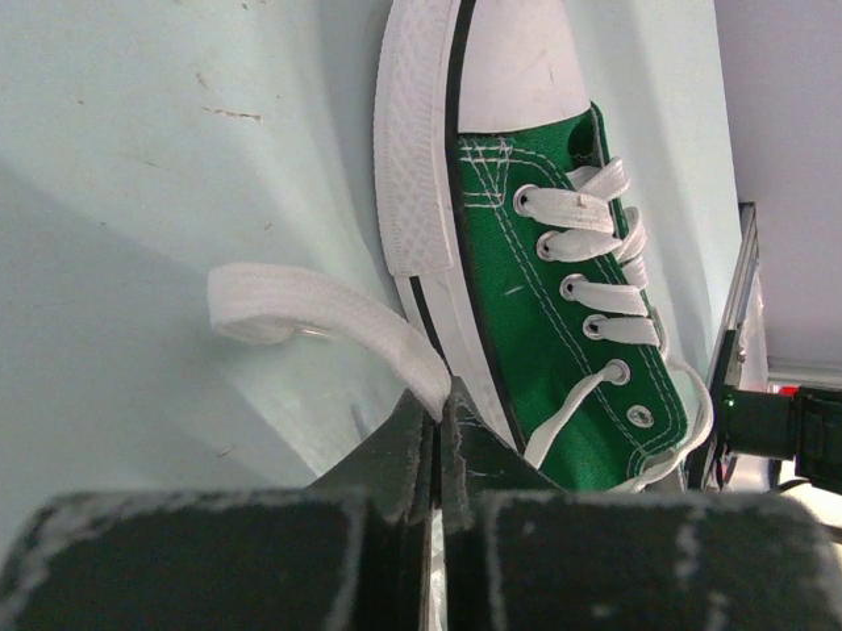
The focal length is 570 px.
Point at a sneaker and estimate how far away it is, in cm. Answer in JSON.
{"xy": [511, 233], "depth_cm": 16.8}
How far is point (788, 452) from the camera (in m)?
0.510
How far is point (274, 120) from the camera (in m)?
0.141
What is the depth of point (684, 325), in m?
0.474
